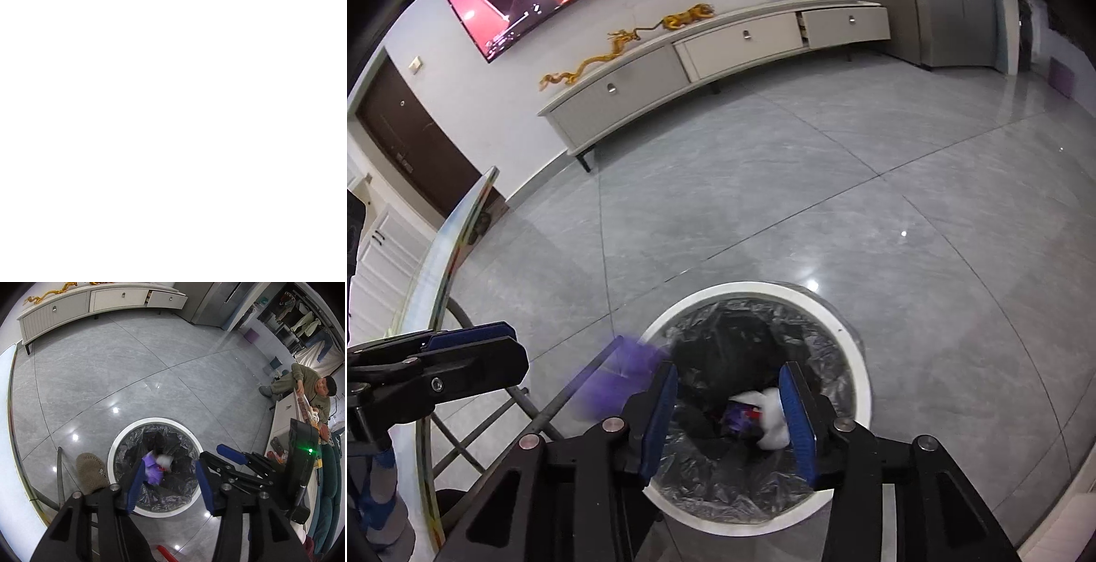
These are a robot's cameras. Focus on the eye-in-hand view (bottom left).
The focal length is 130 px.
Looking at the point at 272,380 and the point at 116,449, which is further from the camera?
the point at 272,380

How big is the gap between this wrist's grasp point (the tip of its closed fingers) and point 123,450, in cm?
17.6

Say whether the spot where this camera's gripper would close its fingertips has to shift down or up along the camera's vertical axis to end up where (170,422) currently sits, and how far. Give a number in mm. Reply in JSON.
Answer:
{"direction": "up", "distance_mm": 49}

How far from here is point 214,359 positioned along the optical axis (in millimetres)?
1097

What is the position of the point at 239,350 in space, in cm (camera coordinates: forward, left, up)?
(161.4, -108.1, 122.0)

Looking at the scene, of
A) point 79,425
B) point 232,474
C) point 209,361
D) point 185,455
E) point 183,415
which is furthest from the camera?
point 209,361

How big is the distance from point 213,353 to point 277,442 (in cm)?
102.6

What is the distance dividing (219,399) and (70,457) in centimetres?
93.6

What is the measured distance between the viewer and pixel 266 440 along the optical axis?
3.062ft

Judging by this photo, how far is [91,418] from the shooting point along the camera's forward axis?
518 mm

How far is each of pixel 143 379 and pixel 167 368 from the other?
20.1 cm

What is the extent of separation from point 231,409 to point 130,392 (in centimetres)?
68.8

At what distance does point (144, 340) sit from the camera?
0.857m

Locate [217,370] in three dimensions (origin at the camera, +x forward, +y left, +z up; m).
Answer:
(1.024, -0.404, 0.493)

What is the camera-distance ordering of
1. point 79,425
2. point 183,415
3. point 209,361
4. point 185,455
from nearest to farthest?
point 185,455, point 79,425, point 183,415, point 209,361

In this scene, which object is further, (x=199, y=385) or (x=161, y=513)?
(x=199, y=385)

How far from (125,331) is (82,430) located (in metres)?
0.876

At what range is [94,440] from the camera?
492mm

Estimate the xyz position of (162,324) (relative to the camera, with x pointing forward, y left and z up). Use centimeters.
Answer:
(107.0, 9.2, 106.1)

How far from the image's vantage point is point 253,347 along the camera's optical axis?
2.293m

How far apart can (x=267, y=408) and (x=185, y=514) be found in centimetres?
134.9

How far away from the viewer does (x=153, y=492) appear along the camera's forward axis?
0.289m

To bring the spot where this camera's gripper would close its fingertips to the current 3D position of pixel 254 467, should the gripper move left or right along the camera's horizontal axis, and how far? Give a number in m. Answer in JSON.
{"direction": "right", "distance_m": 0.128}

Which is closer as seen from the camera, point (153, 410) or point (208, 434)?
point (153, 410)

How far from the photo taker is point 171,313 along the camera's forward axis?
1.311 meters

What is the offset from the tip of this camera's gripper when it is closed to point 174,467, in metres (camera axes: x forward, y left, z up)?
(0.274, -0.013, -0.092)

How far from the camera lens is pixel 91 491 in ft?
1.160
